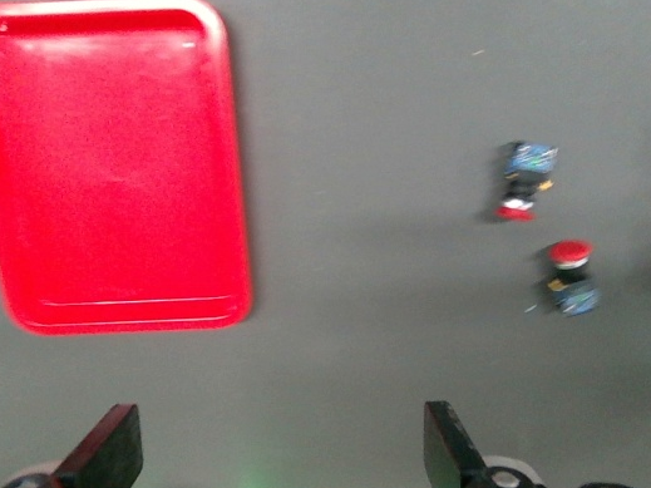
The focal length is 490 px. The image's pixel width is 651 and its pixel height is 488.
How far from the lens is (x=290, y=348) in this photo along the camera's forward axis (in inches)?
22.60

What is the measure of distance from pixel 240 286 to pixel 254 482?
0.945ft

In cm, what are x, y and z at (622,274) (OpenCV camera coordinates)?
(34.0, 3.5, 55.9)

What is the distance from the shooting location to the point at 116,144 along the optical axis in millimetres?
497

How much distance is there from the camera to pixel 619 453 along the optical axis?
0.634 m

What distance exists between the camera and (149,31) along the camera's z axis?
46.5 cm

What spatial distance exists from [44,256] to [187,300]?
0.164 meters

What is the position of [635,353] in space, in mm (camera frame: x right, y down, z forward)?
(375, 132, 590)

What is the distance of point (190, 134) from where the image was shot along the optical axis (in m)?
0.497

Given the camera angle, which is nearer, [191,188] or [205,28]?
[205,28]

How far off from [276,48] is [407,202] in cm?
20.6

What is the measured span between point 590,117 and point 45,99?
55.5 cm

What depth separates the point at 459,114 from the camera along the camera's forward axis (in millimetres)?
501

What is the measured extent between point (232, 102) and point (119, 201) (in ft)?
0.531

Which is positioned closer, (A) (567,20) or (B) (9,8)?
(B) (9,8)

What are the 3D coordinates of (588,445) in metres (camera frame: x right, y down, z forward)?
(0.341, 0.262, 0.628)

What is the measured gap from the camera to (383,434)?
2.018 feet

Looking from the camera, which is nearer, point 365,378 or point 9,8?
point 9,8

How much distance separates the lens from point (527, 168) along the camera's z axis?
1.612 ft

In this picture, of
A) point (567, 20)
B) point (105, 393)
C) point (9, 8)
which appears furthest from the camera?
point (105, 393)

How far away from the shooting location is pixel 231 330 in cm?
56.5

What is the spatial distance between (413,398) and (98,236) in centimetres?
41.6

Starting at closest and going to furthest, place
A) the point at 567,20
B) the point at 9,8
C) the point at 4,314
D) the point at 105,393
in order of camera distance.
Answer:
the point at 9,8 < the point at 567,20 < the point at 4,314 < the point at 105,393
